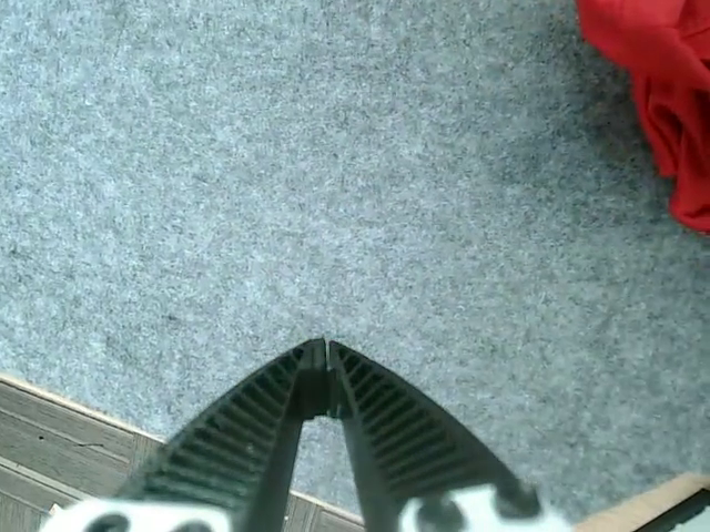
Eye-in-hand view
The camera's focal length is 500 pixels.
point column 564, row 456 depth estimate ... 24.8 centimeters.
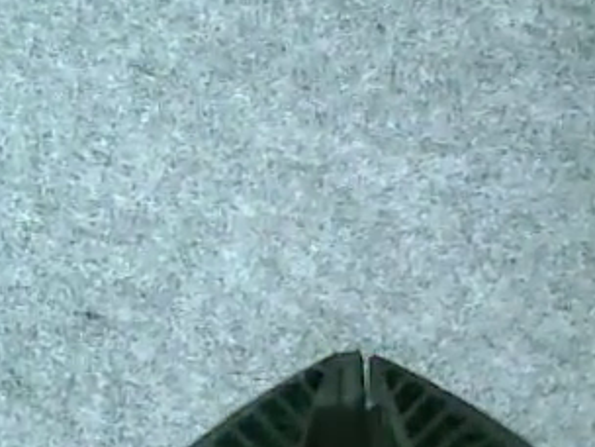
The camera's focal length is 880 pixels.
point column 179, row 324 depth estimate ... 28.5 centimeters.
